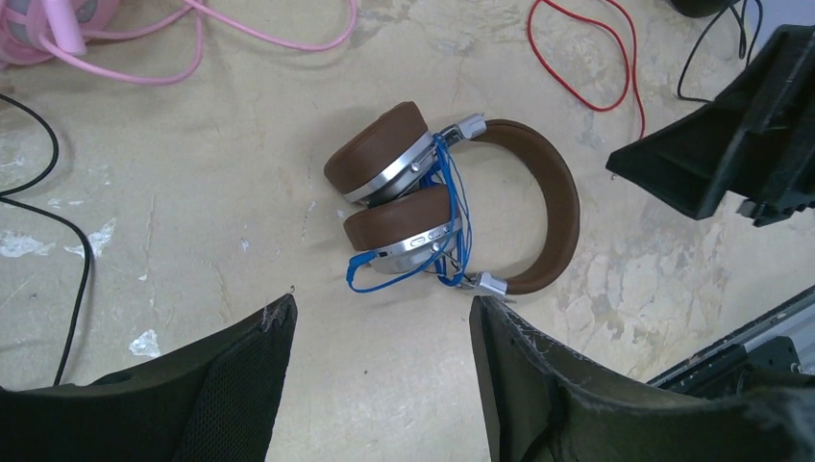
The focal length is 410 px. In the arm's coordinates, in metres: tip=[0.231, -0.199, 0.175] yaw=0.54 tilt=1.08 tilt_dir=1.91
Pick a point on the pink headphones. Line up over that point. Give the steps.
Pink headphones: at (46, 42)
Going straight down, the gripper lands at: (320, 313)
Offset right in the picture ≈ -0.148 m
Offset up in the picture ≈ 0.121 m
Picture right, in the arm's axes = (cos(yaw), sin(yaw)) = (cos(0.54), sin(0.54)) = (0.858, 0.514)
Picture up, in the arm's axes = (-sin(yaw), cos(yaw)) = (-0.514, 0.858)
Move = offset right × picture right + offset up × picture up = -0.148 × (0.858, 0.514) + 0.121 × (-0.514, 0.858) = (-0.189, 0.028) m
Target = tip + move = (0.231, -0.199) + (-0.189, 0.028) = (0.042, -0.171) m
Distance to move = √((-0.189)² + 0.028²) = 0.191 m
Lined up already (within 0.02 m)? 0.191 ≥ 0.02, so no
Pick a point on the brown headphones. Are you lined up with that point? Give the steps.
Brown headphones: at (378, 167)
Going straight down, the gripper lands at: (320, 313)
Offset right in the picture ≈ 0.020 m
Offset up in the picture ≈ 0.088 m
Picture right, in the arm's axes = (cos(yaw), sin(yaw)) = (cos(0.54), sin(0.54)) = (0.858, 0.514)
Picture up, in the arm's axes = (-sin(yaw), cos(yaw)) = (-0.514, 0.858)
Move = offset right × picture right + offset up × picture up = 0.020 × (0.858, 0.514) + 0.088 × (-0.514, 0.858) = (-0.028, 0.086) m
Target = tip + move = (0.231, -0.199) + (-0.028, 0.086) = (0.203, -0.113) m
Distance to move = √((-0.028)² + 0.086²) = 0.090 m
Lined up (within 0.02 m)? 0.090 ≥ 0.02, so no
